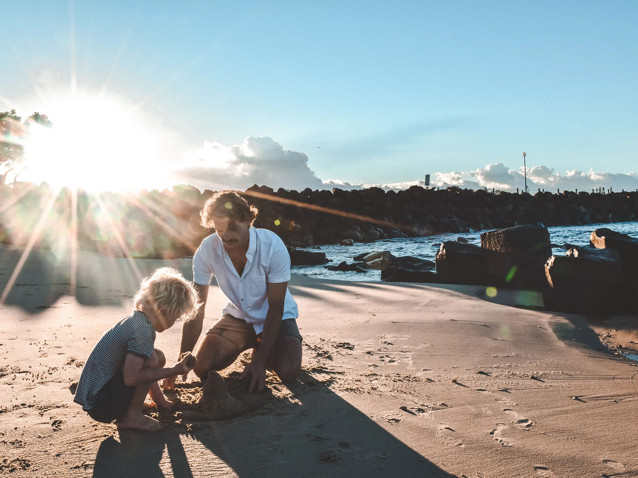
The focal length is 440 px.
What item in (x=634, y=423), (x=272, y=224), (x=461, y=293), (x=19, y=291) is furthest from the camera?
(x=272, y=224)

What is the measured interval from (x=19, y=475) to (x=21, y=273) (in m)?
6.34

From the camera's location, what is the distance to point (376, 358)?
139 inches

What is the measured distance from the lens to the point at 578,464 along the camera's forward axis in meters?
1.94

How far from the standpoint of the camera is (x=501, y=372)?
317 centimetres

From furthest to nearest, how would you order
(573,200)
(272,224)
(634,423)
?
(573,200)
(272,224)
(634,423)

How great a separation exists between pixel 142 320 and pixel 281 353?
1.15 meters

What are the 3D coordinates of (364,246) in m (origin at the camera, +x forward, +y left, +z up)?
(19.25, -1.97, -0.33)

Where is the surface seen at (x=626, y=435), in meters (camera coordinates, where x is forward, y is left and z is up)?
(2.21, -1.53, -0.98)

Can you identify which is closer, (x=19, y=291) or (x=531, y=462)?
(x=531, y=462)

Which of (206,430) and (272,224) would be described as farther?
(272,224)

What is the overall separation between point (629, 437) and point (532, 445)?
0.53 m

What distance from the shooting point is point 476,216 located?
29.7 meters

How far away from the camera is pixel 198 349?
10.6 ft

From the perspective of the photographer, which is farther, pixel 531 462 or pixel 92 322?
pixel 92 322

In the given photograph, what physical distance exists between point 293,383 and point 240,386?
0.36 metres

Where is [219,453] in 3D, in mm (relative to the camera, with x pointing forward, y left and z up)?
(2033, 458, -985)

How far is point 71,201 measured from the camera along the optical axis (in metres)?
16.3

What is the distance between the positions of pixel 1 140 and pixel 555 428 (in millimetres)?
33412

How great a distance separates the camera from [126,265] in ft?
30.5

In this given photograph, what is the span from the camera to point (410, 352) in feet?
12.0

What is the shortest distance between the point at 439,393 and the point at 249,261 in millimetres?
1524

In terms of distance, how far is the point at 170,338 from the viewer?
13.2 feet
